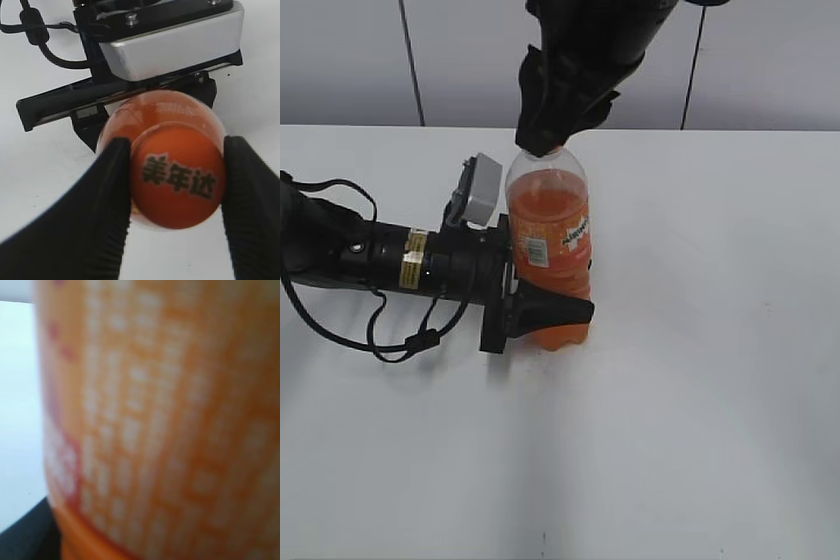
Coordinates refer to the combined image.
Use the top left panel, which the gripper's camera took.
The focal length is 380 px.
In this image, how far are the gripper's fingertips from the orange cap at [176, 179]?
0.6 inches
